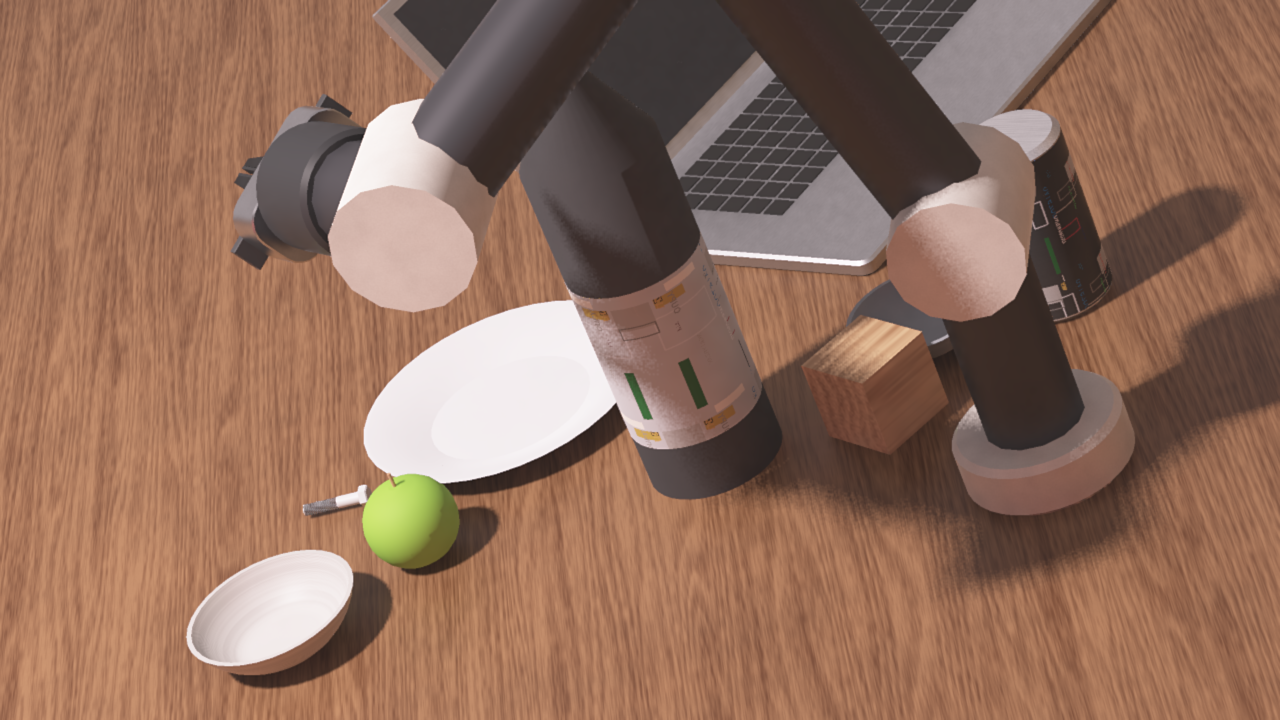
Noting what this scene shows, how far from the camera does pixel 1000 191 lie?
2.347 metres

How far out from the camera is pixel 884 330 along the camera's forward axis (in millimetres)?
2552

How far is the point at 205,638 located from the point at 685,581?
0.316m

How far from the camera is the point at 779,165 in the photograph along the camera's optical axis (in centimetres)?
285.6

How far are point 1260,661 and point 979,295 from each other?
0.267 m

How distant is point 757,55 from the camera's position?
9.798 feet

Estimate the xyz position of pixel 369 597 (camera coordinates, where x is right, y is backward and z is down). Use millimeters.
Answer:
(-170, -2612, 149)

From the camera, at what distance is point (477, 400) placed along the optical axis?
2.755 metres

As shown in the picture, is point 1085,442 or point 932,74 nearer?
point 1085,442

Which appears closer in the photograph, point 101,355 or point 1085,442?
point 1085,442

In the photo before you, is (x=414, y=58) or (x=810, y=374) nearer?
(x=810, y=374)

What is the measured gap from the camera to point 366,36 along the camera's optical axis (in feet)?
10.763

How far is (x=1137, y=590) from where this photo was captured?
7.680ft

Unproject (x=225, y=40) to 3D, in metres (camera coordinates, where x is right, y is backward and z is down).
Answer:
(-0.335, -3.366, -0.258)

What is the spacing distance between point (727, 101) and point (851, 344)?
44.6 centimetres

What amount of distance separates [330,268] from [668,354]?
532 millimetres

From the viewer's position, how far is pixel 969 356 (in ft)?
7.886
